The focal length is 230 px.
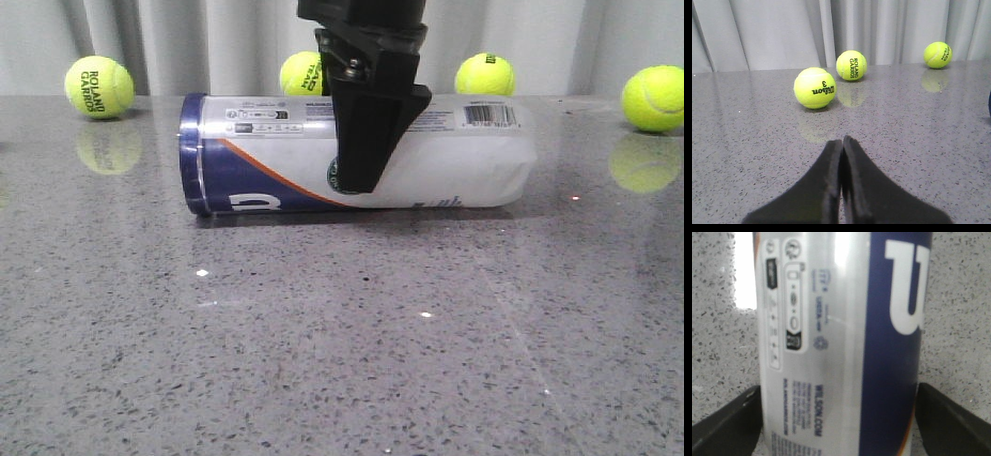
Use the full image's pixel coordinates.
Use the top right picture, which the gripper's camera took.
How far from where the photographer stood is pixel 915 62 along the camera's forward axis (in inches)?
25.79

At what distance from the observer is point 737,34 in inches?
23.52

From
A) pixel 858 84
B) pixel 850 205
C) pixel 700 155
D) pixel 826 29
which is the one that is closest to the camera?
pixel 850 205

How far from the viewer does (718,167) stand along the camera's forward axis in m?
0.251

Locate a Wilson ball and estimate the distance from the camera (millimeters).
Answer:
(814,88), 346 millimeters

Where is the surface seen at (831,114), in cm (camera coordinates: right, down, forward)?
(-1.6, 2.0, 36.0)

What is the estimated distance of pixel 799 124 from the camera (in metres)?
0.335

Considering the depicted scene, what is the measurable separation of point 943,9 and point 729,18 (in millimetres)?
541

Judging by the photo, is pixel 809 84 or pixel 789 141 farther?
pixel 809 84

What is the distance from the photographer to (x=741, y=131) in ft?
1.056

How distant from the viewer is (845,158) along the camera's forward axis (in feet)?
0.346

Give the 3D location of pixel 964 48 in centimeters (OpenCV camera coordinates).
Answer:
(33.8, -14.6, 63.7)

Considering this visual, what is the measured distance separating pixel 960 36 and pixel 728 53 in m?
0.621

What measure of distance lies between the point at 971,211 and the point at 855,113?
206 millimetres

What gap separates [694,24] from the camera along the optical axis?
0.580 meters

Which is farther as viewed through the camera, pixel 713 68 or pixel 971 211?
pixel 713 68

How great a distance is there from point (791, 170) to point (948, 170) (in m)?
0.159

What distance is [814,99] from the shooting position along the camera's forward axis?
0.352 meters
